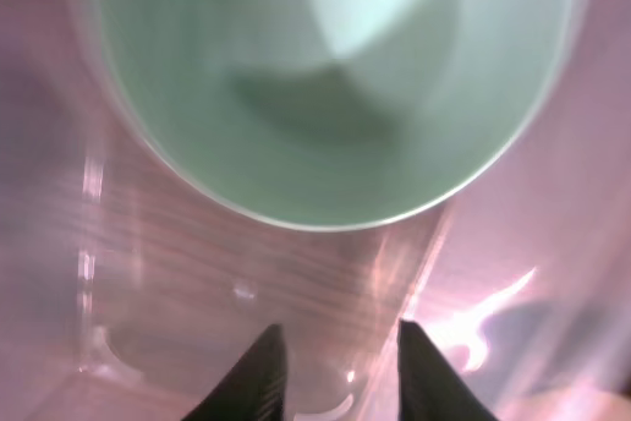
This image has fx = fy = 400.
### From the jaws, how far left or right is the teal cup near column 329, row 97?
Left by 0.002 metres

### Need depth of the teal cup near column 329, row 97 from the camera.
0.167 metres

